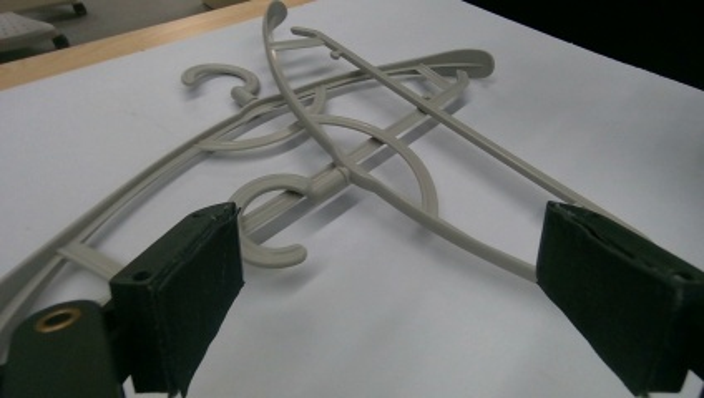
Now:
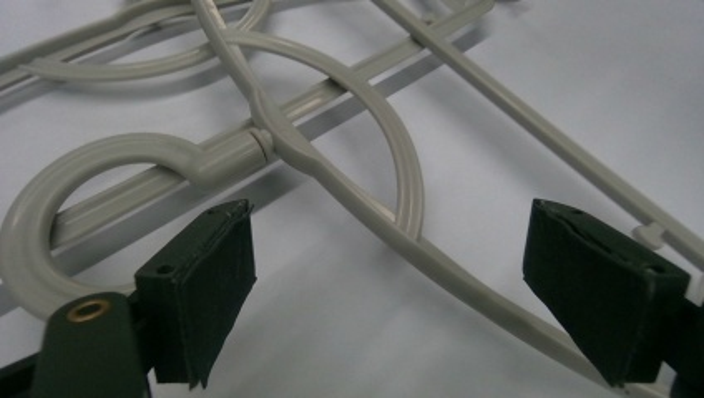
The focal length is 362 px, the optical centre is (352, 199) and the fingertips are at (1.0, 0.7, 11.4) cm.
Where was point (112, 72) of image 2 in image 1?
[242, 144]
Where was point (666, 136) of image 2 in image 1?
[600, 160]
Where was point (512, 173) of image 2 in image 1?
[495, 188]
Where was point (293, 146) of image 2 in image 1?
[361, 175]
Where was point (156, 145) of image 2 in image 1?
[286, 179]
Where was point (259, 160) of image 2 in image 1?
[343, 183]
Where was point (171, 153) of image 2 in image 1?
[295, 182]
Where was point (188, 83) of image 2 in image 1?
[283, 148]
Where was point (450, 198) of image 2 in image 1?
[455, 203]
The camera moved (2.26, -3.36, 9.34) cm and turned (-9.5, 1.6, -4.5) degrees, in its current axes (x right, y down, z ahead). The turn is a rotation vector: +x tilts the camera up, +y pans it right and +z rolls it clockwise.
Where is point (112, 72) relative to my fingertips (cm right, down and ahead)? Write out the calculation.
Same point in image 1: (242, 144)
Lens distortion: small
With the camera's turn undone = (242, 144) rotated by (9.5, -1.6, 4.5) degrees = (233, 70)
Shift in x = 233 - 112 = 121 px
Pixels from centre = 233 - 352 = -119 px
Depth = (focal length * move right - pixels from centre * move ahead) / shift = (362 * 2.26 - (-119) * 9.34) / 121 = (818.12 - (-1111.46)) / 121 = 1929.58 / 121 = 15.9 cm
Right of the camera: about -10.7 cm
Down from the camera: about -5.7 cm
Offset = (right, down, depth) - fingertips = (-10.7, -5.7, 15.9) - (1.0, 0.7, 11.4) = (-11.7, -6.4, 4.5) cm
Between the fingers? no
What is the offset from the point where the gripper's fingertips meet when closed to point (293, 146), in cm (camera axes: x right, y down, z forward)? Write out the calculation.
Same point in image 1: (361, 175)
Lens distortion: small
With the camera's turn undone = (361, 175) rotated by (9.5, -1.6, 4.5) degrees = (355, 114)
Shift in x = 355 - 293 = 62 px
Pixels from centre = 355 - 352 = 3 px
Depth = (focal length * move right - pixels from centre * move ahead) / shift = (362 * 2.26 - 3 * 9.34) / 62 = (818.12 - 28.02) / 62 = 790.1 / 62 = 12.7 cm
Right of the camera = (x - centre x) * depth / focal length = (293 - 352) * 12.7 / 362 = -2.1 cm
Down from the camera = (y - centre y) * depth / focal length = (146 - 199) * 12.7 / 362 = -1.9 cm
Offset = (right, down, depth) - fingertips = (-2.1, -1.9, 12.7) - (1.0, 0.7, 11.4) = (-3.1, -2.6, 1.3) cm
Between the fingers? no
